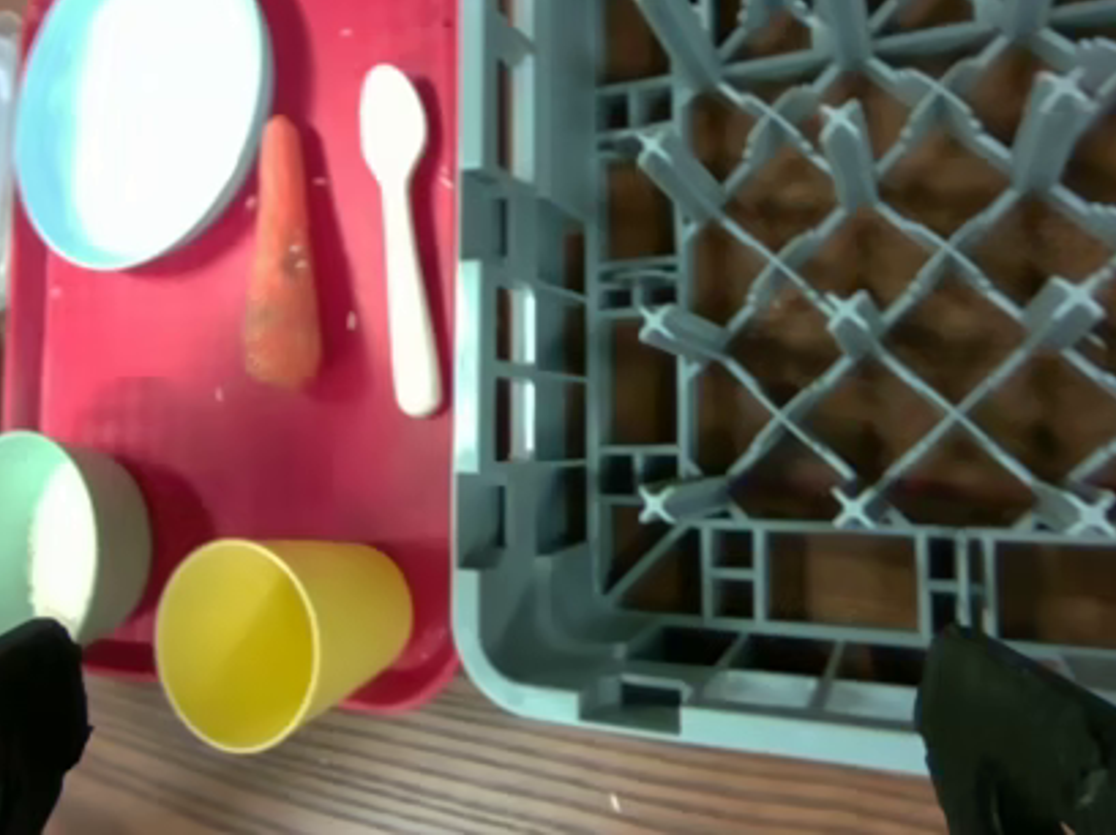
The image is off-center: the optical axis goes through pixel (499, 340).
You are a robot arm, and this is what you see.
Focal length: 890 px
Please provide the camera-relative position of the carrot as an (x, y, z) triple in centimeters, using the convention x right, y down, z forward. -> -9.7, -0.5, 39.0
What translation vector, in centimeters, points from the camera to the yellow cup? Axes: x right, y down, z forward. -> -6.3, 9.0, 32.7
